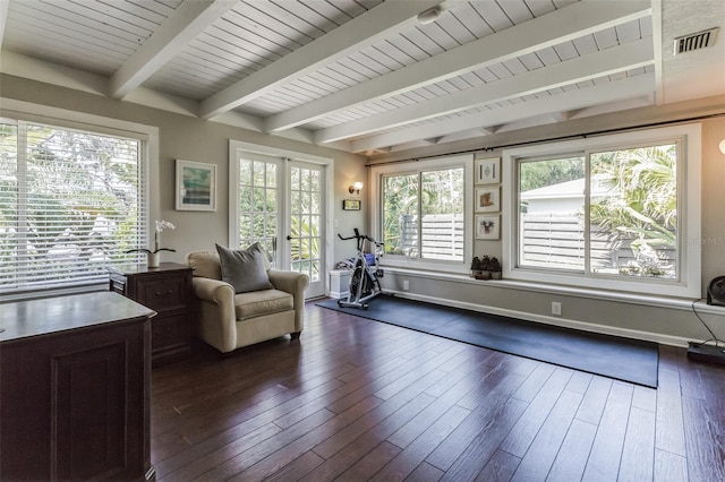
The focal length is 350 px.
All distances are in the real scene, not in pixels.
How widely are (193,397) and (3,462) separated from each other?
1.23 m

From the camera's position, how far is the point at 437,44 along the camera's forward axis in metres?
2.64

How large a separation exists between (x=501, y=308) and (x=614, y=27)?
3137 mm

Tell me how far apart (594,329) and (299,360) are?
3162 mm

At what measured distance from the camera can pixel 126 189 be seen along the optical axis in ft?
11.3

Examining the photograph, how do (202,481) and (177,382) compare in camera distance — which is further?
(177,382)

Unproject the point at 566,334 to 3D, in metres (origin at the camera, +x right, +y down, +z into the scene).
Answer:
(2.19, 1.00, 3.78)

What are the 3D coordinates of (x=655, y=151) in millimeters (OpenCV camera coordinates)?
(3050, -938, 3686)

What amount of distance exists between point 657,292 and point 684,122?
66.9 inches

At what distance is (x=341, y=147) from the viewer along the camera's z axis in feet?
18.2

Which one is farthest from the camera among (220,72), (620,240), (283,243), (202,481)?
(283,243)

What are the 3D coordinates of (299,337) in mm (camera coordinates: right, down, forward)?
(-639, 984, 3596)

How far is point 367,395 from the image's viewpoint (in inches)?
95.3

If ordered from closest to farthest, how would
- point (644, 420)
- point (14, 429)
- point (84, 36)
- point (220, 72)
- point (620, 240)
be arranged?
1. point (14, 429)
2. point (644, 420)
3. point (84, 36)
4. point (220, 72)
5. point (620, 240)

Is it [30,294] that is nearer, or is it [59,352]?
[59,352]

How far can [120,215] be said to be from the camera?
3402 millimetres

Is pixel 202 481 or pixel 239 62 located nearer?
pixel 202 481

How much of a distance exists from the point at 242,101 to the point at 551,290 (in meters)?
3.92

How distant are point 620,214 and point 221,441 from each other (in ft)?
14.2

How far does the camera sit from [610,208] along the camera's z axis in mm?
3945

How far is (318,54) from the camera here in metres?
2.55

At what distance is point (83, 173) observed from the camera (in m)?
3.18

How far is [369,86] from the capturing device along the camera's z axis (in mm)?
3328
